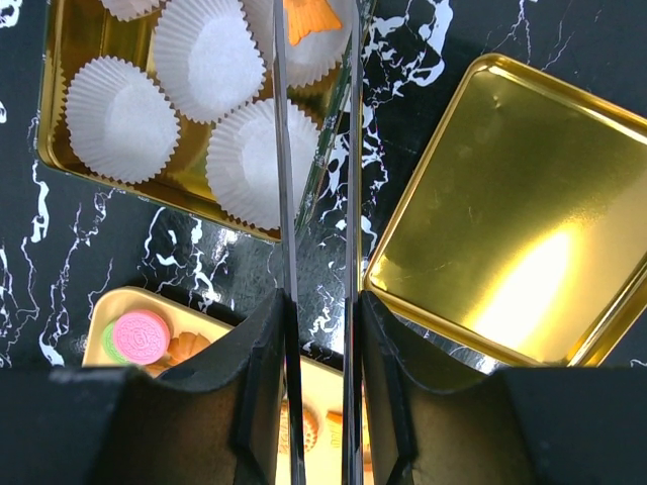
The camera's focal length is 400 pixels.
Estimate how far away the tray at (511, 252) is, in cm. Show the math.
True size ≈ 18.1 cm
Opposite edges: (477, 349), (596, 98)
Size in pixels = √((596 − 477)² + (349 − 98)²) = 278 px
Distance from the camera = focal length × true size / size in pixels = 400 × 18.1 / 278 = 26.0 cm
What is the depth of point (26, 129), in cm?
29.4
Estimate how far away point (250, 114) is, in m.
0.240
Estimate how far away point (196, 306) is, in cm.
31.5
